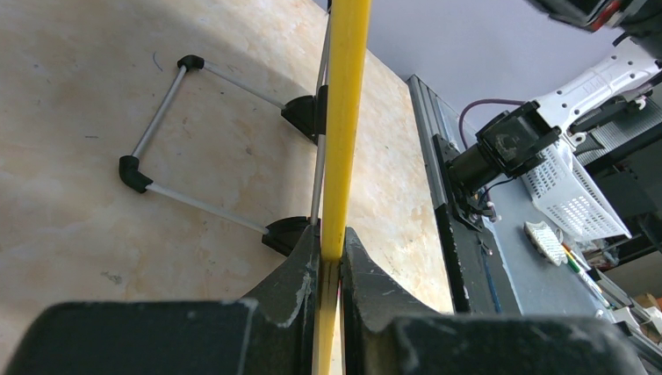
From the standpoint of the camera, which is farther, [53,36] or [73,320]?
[53,36]

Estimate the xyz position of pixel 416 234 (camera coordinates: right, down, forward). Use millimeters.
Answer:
(99, 54, 439)

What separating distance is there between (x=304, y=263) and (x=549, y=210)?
0.93 metres

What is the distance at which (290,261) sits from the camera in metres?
0.12

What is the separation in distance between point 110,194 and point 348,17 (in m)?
0.20

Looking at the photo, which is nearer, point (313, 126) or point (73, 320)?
point (73, 320)

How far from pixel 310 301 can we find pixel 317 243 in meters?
0.04

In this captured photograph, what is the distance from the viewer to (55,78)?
0.762ft

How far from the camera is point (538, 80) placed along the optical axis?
2.664ft

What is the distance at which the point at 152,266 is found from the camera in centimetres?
20.8

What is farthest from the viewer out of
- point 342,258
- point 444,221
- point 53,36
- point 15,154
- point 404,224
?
point 444,221

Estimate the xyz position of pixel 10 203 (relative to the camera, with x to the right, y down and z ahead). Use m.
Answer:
(-0.152, 0.008, 0.178)

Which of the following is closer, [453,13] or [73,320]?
[73,320]

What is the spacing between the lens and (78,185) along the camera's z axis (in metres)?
0.20

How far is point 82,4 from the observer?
0.28m

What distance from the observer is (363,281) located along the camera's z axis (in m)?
0.10

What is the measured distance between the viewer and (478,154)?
0.56m

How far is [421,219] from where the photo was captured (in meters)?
0.47

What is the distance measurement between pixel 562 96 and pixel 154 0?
0.51 meters

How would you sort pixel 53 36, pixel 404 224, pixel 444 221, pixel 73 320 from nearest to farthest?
pixel 73 320 < pixel 53 36 < pixel 404 224 < pixel 444 221

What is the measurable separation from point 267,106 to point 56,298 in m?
0.25

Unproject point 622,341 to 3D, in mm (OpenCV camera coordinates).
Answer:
(26, 14, 33)

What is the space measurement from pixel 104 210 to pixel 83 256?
2.9 cm
